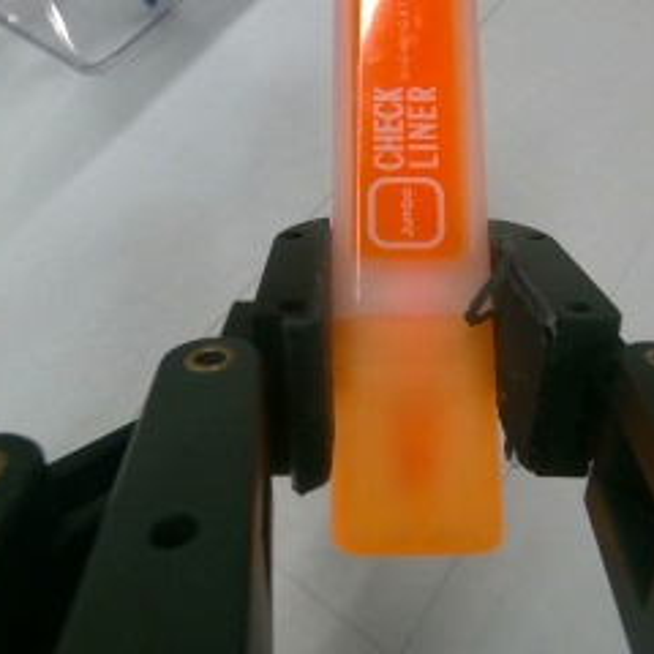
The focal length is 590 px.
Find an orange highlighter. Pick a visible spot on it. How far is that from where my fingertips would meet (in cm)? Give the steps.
Where the fingertips would meet: pixel (394, 301), depth ≈ 10.8 cm
Orange highlighter: pixel (418, 505), depth ≈ 8.0 cm
Forward = object depth - fingertip depth = 8.0 - 10.8 = -2.8 cm
Right of the fingertips ≈ 0.2 cm
Down from the fingertips ≈ 2.9 cm
Distance = √(forward² + right² + down²) = √((-2.8)² + 0.2² + 2.9²) = 4.0 cm
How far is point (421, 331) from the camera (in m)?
0.083
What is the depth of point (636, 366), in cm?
7.1
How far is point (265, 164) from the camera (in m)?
0.198
